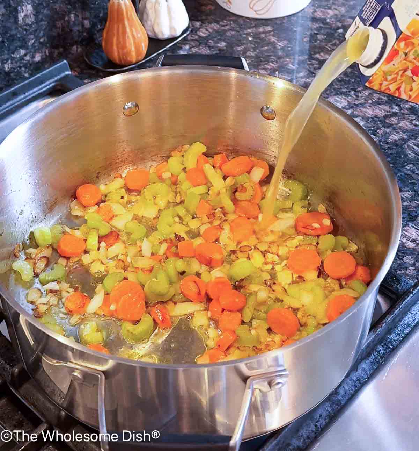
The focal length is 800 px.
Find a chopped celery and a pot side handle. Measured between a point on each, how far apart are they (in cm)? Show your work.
Chopped celery: pixel (138, 329), depth ≈ 65.2 cm
Pot side handle: pixel (203, 61), depth ≈ 72.7 cm
Offset across the image ≈ 24.1 cm
Depth offset = 72.7 - 65.2 = 7.5 cm
Straight-line distance = √(offset across the image² + depth offset²) = √(24.1² + 7.5²) = 25.2 cm
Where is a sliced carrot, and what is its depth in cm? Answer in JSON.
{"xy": [128, 300], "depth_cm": 66.4}
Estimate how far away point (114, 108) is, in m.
0.722
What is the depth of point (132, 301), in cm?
66.4
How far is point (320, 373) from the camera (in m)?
0.553
